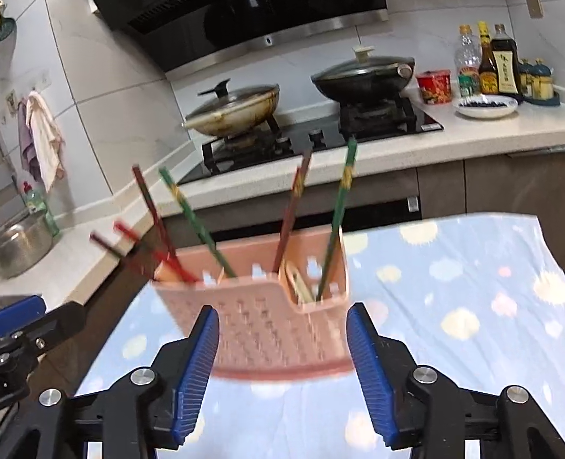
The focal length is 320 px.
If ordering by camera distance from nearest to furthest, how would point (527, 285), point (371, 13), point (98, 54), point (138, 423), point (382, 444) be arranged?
point (138, 423)
point (382, 444)
point (527, 285)
point (98, 54)
point (371, 13)

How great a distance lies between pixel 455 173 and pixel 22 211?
4.535 ft

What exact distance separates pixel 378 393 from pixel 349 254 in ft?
1.37

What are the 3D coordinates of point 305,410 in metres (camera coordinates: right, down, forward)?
(0.023, 0.182, 0.291)

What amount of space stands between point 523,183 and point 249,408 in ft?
2.58

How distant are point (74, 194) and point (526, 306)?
114.2 cm

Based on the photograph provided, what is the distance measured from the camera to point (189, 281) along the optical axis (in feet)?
1.15

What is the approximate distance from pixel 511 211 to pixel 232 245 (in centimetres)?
74.2

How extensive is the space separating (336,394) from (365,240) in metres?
0.27

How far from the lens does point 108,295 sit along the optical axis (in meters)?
0.64

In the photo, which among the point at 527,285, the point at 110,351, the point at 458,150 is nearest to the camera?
the point at 527,285

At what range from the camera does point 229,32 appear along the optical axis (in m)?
1.02

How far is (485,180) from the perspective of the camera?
2.193 ft

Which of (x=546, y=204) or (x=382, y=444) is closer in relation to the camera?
(x=382, y=444)

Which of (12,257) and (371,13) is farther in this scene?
(371,13)

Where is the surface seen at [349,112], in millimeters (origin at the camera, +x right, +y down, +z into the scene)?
(201, -348, 914)

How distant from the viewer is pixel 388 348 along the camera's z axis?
9.0 centimetres

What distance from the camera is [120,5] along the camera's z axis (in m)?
0.77

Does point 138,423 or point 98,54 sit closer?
point 138,423

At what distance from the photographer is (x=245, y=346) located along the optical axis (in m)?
0.32

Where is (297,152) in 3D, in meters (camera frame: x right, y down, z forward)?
(0.040, -0.205, 0.855)

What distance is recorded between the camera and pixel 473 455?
0.19 metres

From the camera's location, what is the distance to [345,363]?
31.7 centimetres
